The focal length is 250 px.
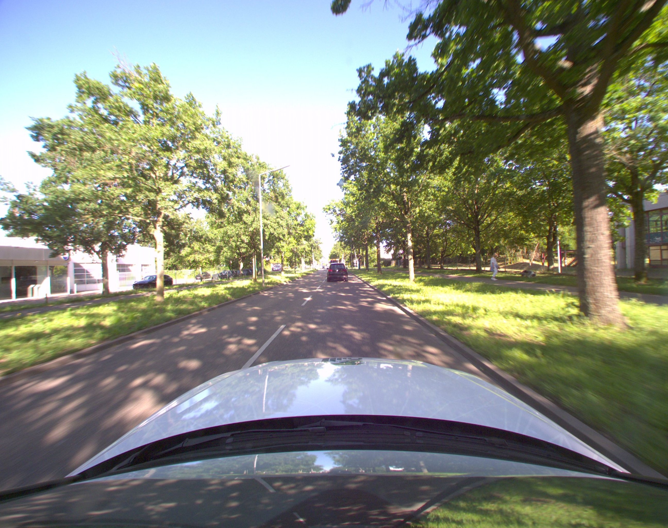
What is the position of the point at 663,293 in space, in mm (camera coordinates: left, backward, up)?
(-10116, -7778, -938)

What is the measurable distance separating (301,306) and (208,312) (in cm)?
339

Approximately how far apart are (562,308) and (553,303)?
1791 mm

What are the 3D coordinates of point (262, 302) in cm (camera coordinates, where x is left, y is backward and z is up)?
(340, -1115, -173)

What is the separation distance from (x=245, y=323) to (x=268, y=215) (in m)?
15.5

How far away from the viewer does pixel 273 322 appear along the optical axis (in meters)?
6.76

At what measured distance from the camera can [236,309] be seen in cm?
934

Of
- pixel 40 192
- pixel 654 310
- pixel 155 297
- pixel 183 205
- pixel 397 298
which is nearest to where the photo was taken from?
pixel 654 310

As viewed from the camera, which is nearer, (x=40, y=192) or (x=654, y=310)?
(x=654, y=310)

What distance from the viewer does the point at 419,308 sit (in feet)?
24.7

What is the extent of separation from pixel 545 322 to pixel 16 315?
15107 millimetres

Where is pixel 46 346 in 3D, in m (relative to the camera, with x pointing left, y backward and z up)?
(5.71, -4.89, -1.63)

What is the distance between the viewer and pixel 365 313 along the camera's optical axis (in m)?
7.67

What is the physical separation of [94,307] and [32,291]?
81.2ft

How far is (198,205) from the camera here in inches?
464

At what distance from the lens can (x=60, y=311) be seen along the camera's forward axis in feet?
29.6

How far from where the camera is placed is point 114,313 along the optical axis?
26.9 ft

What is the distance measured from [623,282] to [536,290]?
4.97 m

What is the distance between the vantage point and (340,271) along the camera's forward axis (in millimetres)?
21029

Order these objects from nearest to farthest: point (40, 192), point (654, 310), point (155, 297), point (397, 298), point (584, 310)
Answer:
1. point (584, 310)
2. point (654, 310)
3. point (397, 298)
4. point (155, 297)
5. point (40, 192)

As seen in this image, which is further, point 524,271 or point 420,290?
point 524,271

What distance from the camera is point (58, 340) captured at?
5159 mm

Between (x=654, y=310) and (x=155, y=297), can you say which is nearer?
(x=654, y=310)
